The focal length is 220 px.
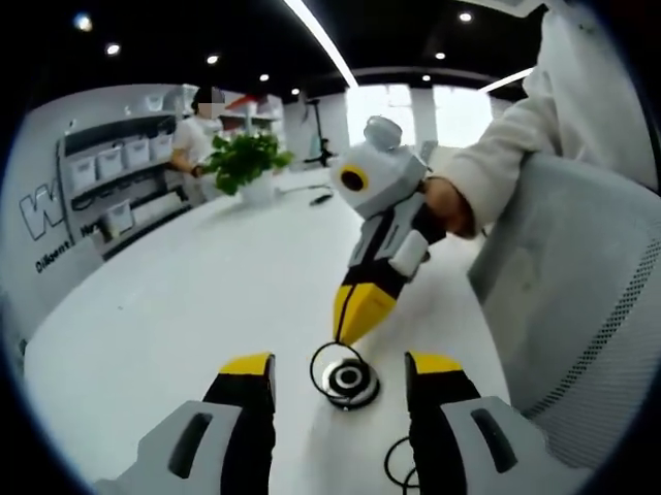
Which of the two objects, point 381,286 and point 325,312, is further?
point 325,312

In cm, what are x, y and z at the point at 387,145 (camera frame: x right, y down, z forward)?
(4.5, -9.4, 17.2)

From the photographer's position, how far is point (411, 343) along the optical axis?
0.186 meters

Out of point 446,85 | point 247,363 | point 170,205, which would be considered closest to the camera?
point 247,363

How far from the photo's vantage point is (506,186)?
0.189m

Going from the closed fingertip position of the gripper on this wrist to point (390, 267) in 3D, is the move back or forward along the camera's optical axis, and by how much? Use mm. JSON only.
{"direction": "forward", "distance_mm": 40}

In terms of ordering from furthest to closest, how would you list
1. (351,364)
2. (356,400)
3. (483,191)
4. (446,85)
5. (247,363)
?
(446,85) → (483,191) → (351,364) → (356,400) → (247,363)

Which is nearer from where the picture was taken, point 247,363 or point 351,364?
point 247,363

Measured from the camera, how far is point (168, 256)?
0.462 meters

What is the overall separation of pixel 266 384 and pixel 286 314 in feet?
0.565

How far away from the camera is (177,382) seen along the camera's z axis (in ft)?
0.501

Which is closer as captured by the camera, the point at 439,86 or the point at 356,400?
the point at 356,400

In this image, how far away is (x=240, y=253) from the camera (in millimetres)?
417

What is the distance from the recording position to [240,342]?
20.7cm

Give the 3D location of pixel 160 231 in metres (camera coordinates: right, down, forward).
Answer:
(-0.793, -0.098, 0.755)

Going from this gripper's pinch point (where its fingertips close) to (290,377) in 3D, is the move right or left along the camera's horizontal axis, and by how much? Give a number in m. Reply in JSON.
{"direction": "left", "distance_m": 0.044}

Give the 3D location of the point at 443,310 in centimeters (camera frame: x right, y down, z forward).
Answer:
(11.7, 6.3, 21.6)

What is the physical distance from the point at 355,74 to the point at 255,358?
5.101m

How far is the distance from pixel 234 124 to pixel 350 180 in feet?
11.571

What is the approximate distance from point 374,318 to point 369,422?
0.081 m

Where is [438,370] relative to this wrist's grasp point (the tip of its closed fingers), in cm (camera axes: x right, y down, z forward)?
(4.2, -0.6, -3.6)

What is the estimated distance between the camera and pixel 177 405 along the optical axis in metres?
0.128

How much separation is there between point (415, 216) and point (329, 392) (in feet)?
0.488

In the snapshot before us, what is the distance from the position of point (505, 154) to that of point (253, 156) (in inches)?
29.02

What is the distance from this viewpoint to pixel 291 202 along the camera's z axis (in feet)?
2.436

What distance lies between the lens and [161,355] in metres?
0.182

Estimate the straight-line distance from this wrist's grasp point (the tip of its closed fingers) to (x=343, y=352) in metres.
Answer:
0.081
